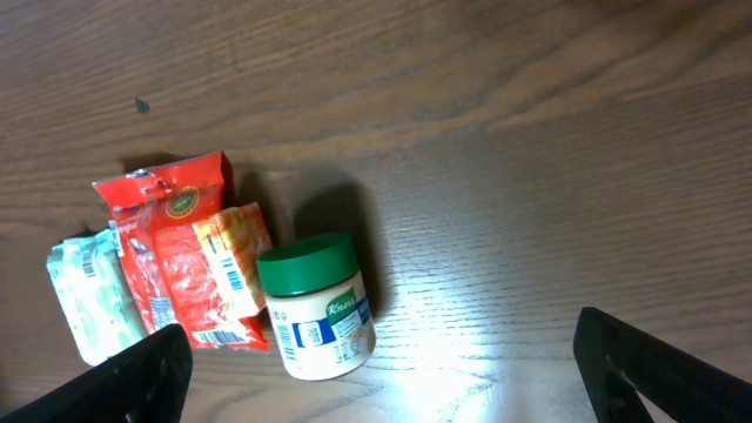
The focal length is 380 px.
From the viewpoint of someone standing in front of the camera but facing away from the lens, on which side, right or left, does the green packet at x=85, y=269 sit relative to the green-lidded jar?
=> left
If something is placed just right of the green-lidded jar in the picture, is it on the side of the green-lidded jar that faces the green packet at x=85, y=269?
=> no
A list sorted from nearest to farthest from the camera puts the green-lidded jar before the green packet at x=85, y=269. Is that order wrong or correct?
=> correct
